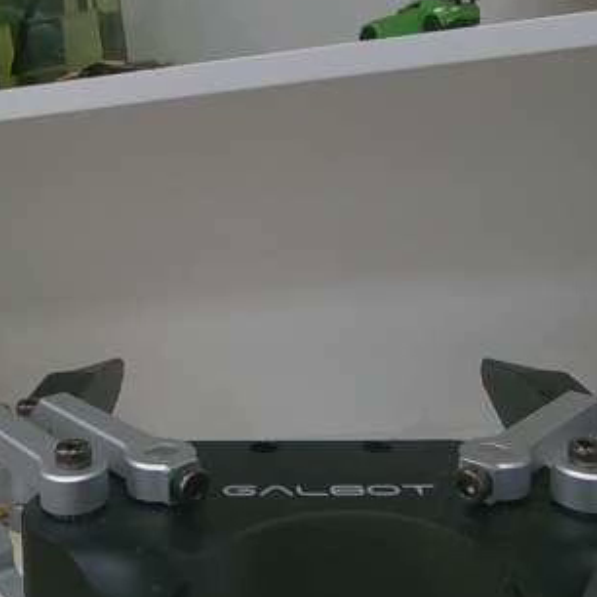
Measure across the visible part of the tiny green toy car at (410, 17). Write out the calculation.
Physical span ≈ 7.6 cm
Endpoints: (363, 25), (479, 7)
Span in pixels = √((479 - 363)² + (25 - 7)²) = 117 px
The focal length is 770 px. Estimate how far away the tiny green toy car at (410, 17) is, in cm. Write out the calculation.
Distance = focal length · physical span / span in pixels = 770 · 7.6 / 117 = 50.0 cm
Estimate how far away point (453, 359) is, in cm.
68.7
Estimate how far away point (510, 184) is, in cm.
65.8
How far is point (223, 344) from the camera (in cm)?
71.5
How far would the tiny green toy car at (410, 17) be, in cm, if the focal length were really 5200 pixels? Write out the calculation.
Distance = focal length · physical span / span in pixels = 5200 · 7.6 / 117 = 337.8 cm
